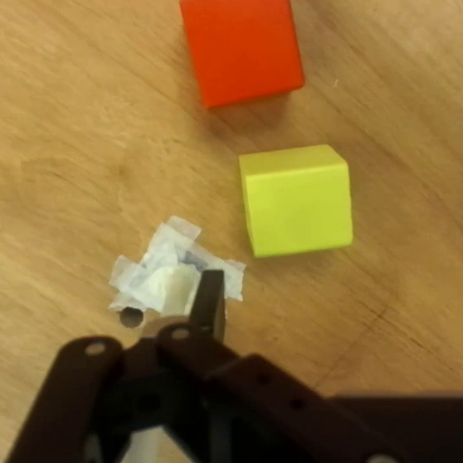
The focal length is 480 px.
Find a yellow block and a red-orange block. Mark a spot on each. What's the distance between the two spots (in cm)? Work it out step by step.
Yellow block: pixel (299, 207), depth ≈ 15.5 cm
Red-orange block: pixel (243, 50), depth ≈ 14.2 cm
Gap in the image plane ≈ 5.0 cm
Depth gap = 15.5 - 14.2 = 1.3 cm
Total distance = √(gap in the image plane² + depth gap²) = √(5.0² + 1.3²) = 5.2 cm
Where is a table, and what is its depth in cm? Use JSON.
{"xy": [35, 187], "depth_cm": 17.3}
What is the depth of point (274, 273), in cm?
18.9
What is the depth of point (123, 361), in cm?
10.9
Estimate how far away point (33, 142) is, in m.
0.17
